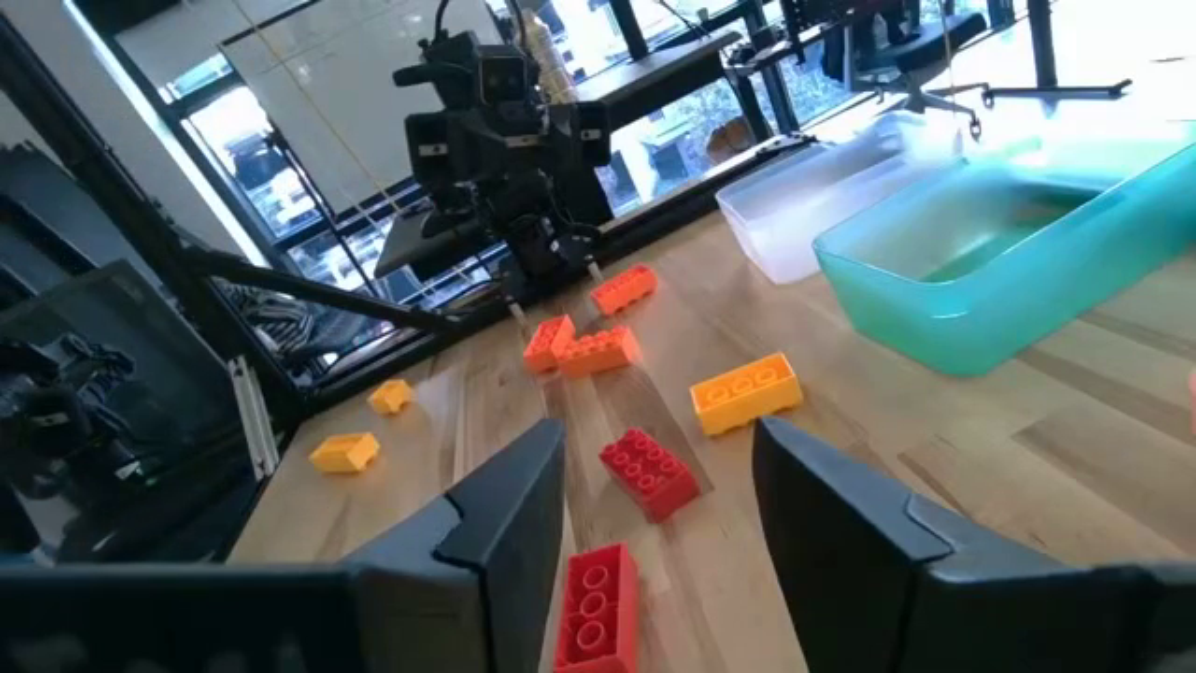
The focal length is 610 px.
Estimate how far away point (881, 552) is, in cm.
6.6
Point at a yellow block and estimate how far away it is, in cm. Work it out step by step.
Location: (346, 451)
Opposite edges: (313, 453), (376, 453)
Size in pixels = 376 - 313 = 63 px
True size ≈ 6.2 cm
Distance = focal length * true size / size in pixels = 610 * 6.2 / 63 = 60.0 cm
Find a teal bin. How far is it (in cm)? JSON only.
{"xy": [974, 296], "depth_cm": 30.0}
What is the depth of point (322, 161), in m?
3.257
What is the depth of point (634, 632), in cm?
28.3
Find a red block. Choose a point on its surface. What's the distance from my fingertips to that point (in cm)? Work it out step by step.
Where the fingertips would meet: at (668, 442), depth ≈ 10.9 cm
Red block: at (649, 473), depth ≈ 35.0 cm
Ahead = object depth - fingertip depth = 35.0 - 10.9 = 24.1 cm
Right of the fingertips ≈ 1.2 cm
Down from the fingertips ≈ 5.9 cm
Total distance = sqrt(ahead^2 + right^2 + down^2) = sqrt(24.1^2 + 1.2^2 + 5.9^2) = 24.8 cm
